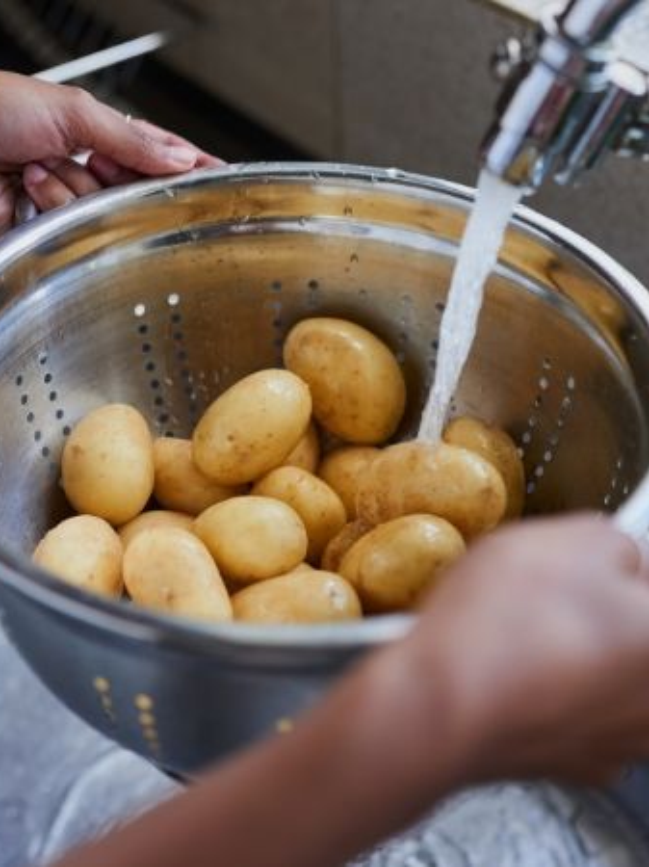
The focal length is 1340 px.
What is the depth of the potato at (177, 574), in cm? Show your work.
Edges: (122, 580), (223, 580)
True size ≈ 4.3 cm
Size in pixels = 223 − 122 = 101 px
Distance from the camera = focal length × true size / size in pixels = 1340 × 4.3 / 101 = 57.0 cm
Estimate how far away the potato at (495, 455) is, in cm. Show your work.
Edges: (451, 420), (523, 511)
True size ≈ 5.5 cm
Size in pixels = √((523 − 451)² + (511 − 420)²) = 116 px
Distance from the camera = focal length × true size / size in pixels = 1340 × 5.5 / 116 = 63.5 cm
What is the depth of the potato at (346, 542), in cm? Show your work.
Edges: (364, 520), (321, 568)
True size ≈ 3.0 cm
Size in pixels = √((364 − 321)² + (568 − 520)²) = 64 px
Distance from the camera = focal length × true size / size in pixels = 1340 × 3.0 / 64 = 62.8 cm
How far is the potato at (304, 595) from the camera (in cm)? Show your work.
Edges: (230, 598), (357, 594)
True size ≈ 5.2 cm
Size in pixels = √((357 − 230)² + (598 − 594)²) = 127 px
Distance from the camera = focal length × true size / size in pixels = 1340 × 5.2 / 127 = 54.9 cm
